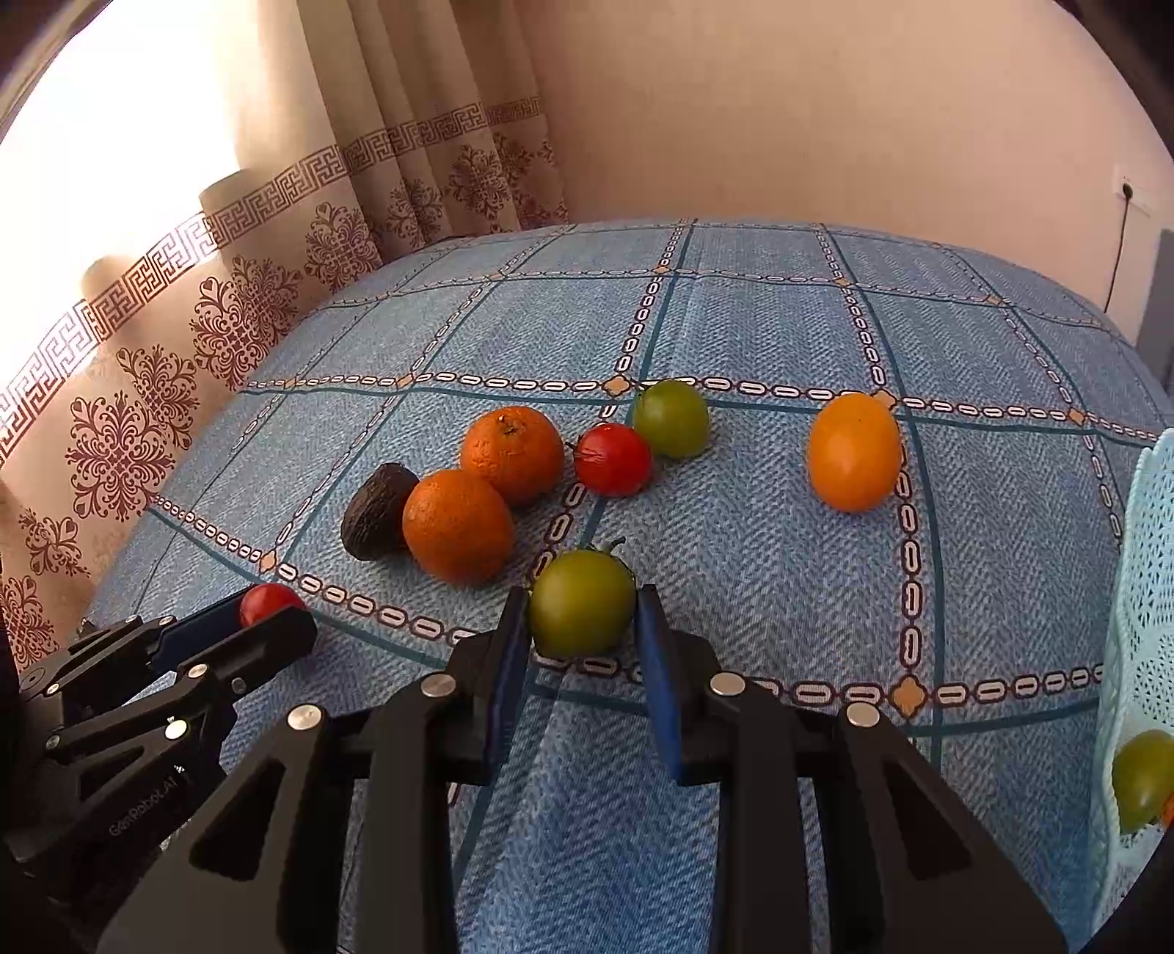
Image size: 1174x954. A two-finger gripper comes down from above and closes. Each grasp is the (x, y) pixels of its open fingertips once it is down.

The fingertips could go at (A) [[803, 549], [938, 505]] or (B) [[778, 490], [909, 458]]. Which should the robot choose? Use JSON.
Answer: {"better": "B", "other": "slips"}

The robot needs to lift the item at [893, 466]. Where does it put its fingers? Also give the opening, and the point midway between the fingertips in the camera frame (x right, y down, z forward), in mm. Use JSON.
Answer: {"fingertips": [[779, 441], [918, 500]], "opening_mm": 58, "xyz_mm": [95, -5, 141]}

